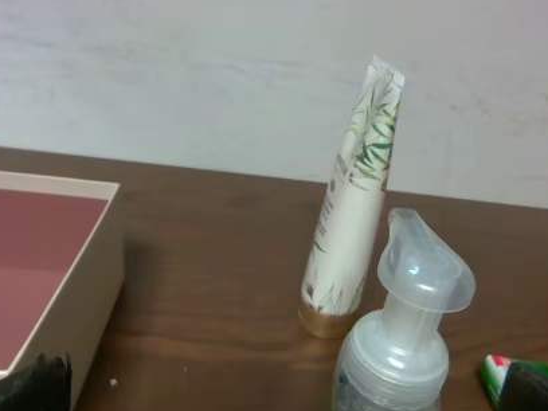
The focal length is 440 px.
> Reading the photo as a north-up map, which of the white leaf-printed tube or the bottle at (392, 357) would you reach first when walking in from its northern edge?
The white leaf-printed tube
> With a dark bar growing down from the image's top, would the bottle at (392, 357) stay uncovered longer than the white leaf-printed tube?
Yes
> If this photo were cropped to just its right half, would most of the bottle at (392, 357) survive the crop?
Yes
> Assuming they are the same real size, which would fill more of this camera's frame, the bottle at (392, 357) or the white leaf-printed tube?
The bottle
